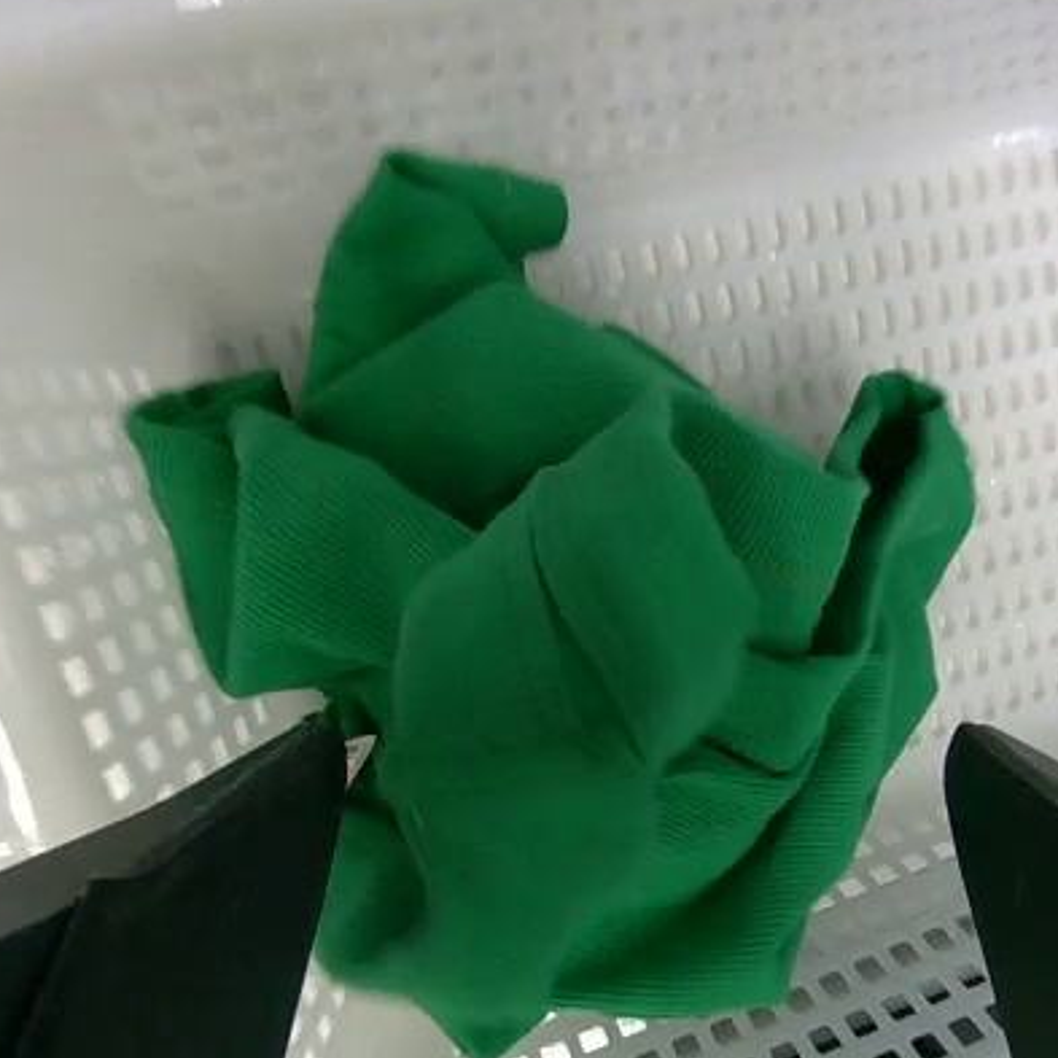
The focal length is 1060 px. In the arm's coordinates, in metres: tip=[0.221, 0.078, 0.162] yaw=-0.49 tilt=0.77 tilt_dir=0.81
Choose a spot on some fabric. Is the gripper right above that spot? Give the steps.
Fabric: at (625, 631)
Where the gripper would land: (633, 743)
Error right in the image ~ -0.002 m
Error up in the image ~ 0.016 m
Image right, in the arm's axes = (cos(yaw), sin(yaw)) = (cos(-0.49), sin(-0.49)) = (0.882, -0.471)
Image up, in the arm's axes = (-sin(yaw), cos(yaw)) = (0.471, 0.882)
Move = error right * image right + error up * image up = -0.002 * (0.882, -0.471) + 0.016 * (0.471, 0.882) = (0.006, 0.015) m
Goal = tip + move = (0.221, 0.078) + (0.006, 0.015) = (0.227, 0.093) m
Distance to move = sqrt(0.006**2 + 0.015**2) = 0.016 m
Lined up (within 0.02 m)? 0.016 < 0.02, so yes
